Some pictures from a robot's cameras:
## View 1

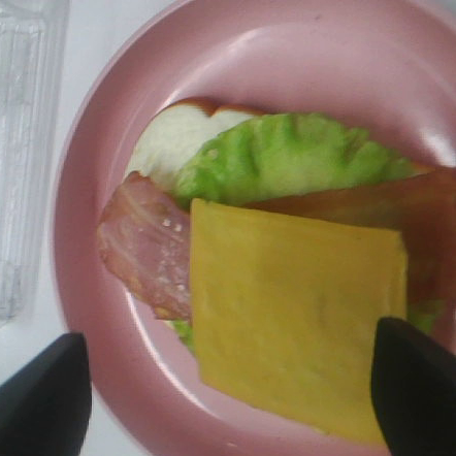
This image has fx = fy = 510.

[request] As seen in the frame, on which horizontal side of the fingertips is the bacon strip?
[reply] Left.
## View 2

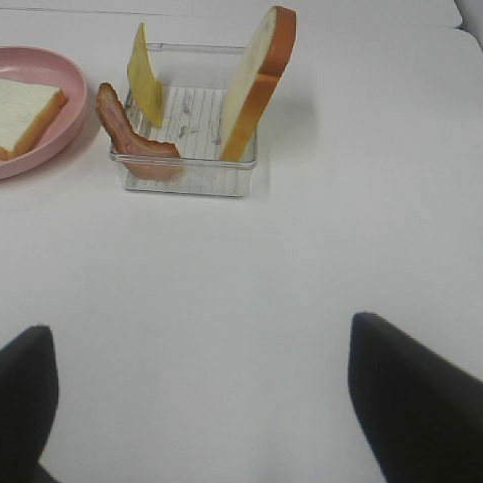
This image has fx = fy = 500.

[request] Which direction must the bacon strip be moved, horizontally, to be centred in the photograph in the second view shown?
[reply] Right.
